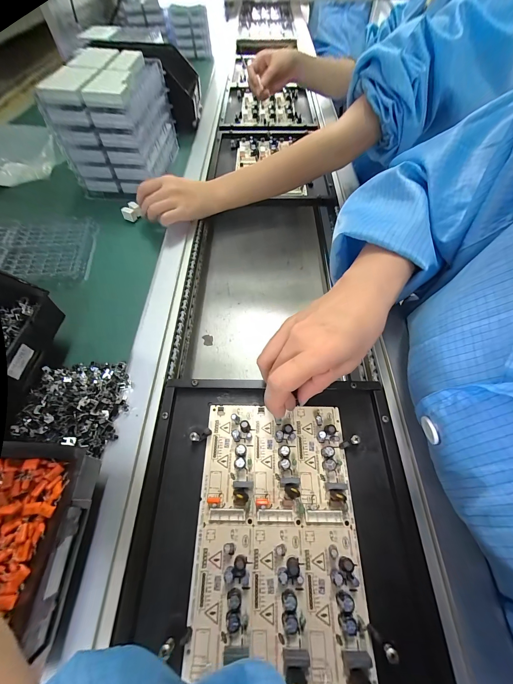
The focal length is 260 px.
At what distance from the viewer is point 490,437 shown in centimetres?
15.4

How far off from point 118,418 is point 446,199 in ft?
1.241

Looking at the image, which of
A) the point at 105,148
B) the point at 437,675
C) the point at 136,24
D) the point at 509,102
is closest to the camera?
the point at 437,675

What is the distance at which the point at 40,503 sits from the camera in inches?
7.17

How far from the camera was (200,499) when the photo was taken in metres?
0.235

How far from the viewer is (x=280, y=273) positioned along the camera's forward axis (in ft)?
1.690

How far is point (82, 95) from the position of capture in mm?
333

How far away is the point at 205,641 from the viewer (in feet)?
0.622

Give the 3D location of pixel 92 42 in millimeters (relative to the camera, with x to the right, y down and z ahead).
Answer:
(-326, -593, 514)

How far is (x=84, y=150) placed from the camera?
0.387 meters

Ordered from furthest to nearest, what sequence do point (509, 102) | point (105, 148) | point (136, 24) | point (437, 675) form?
point (136, 24) > point (105, 148) > point (509, 102) > point (437, 675)

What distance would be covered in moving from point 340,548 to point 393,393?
0.157 m

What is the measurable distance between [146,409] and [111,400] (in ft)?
0.117

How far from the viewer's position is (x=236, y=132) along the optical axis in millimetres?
568

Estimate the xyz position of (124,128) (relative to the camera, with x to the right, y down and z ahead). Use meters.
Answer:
(-0.185, -0.299, 0.364)

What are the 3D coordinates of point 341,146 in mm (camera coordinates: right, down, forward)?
(120, -276, 367)

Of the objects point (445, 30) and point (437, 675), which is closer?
point (437, 675)

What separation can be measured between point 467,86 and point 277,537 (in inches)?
21.11

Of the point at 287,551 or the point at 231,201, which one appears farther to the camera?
the point at 231,201

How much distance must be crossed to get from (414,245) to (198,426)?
0.883 feet

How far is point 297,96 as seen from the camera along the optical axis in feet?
2.155

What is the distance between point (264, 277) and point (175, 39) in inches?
31.75

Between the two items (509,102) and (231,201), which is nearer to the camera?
(509,102)
